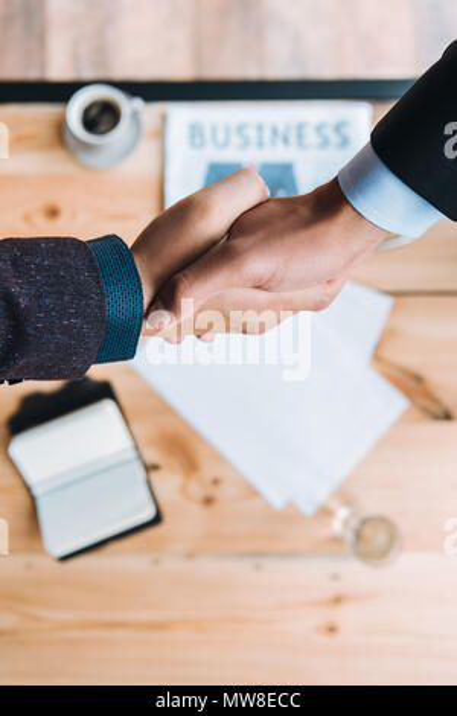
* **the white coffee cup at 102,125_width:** 9 cm.
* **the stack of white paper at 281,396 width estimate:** 29 cm.
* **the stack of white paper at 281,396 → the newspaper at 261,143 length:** 30 cm.
